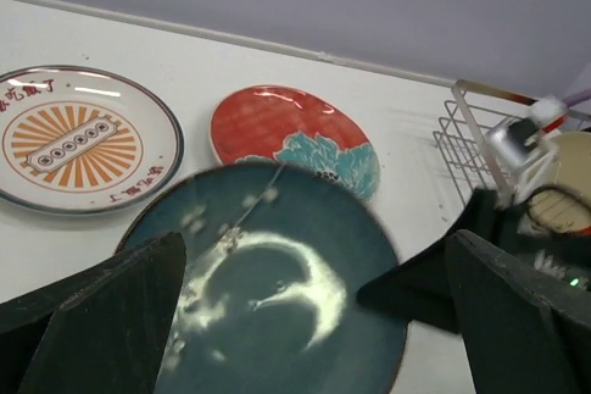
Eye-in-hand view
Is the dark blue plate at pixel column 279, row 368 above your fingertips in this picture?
No.
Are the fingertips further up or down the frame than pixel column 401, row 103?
Down.
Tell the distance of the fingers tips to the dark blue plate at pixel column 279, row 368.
About 21.2 cm.
